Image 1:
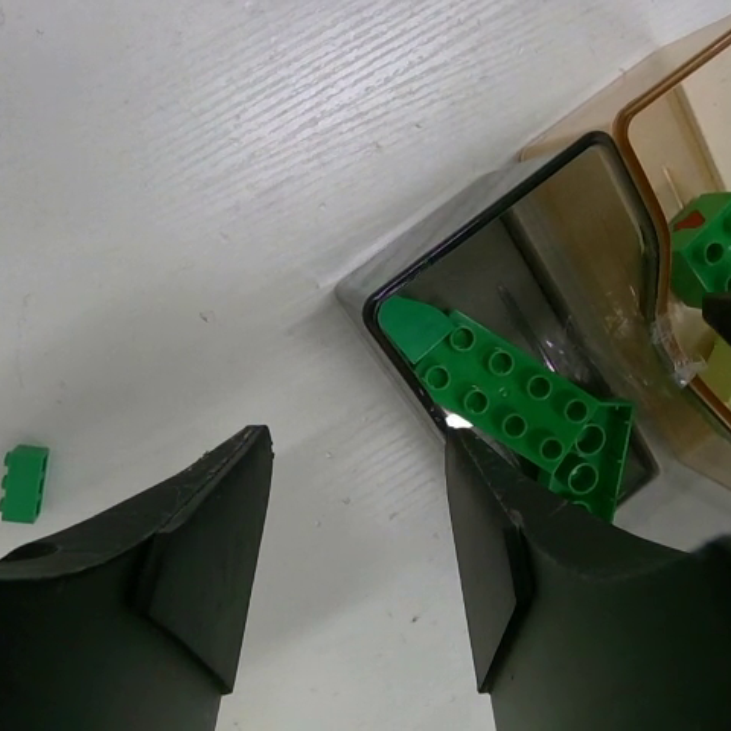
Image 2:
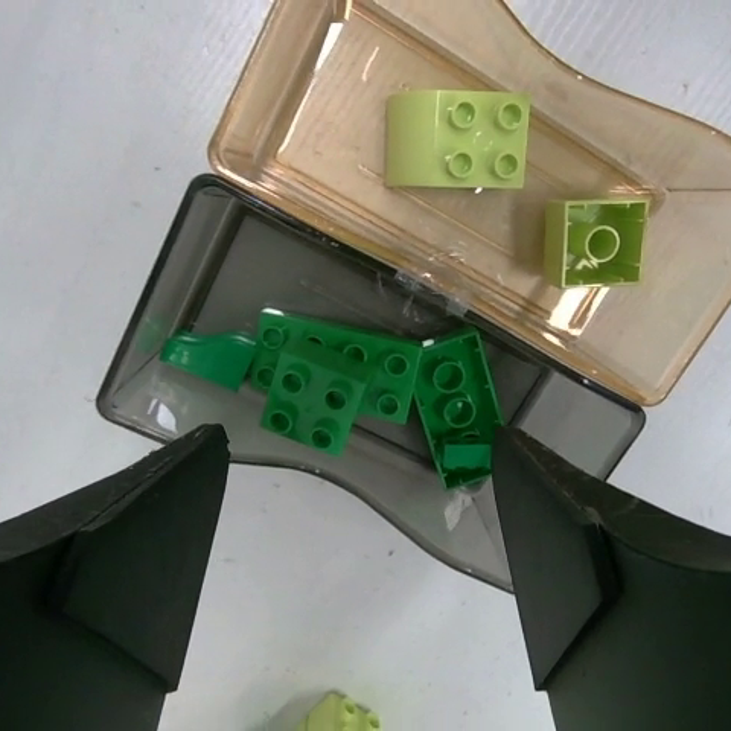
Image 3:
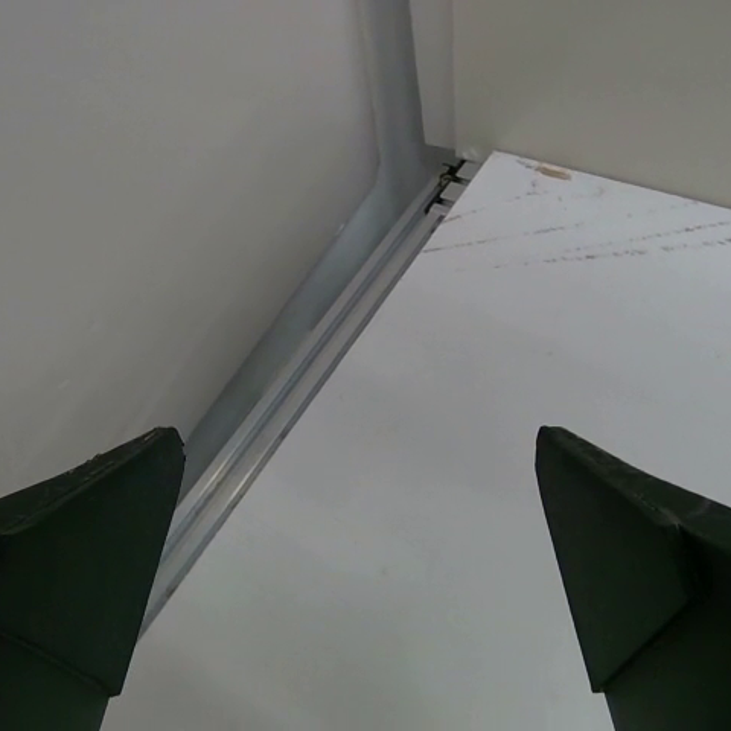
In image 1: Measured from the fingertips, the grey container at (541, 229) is 11.9 centimetres away.
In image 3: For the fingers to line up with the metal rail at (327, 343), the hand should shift 2.9 centimetres left.
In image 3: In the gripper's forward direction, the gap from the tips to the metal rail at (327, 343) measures 20.9 centimetres.
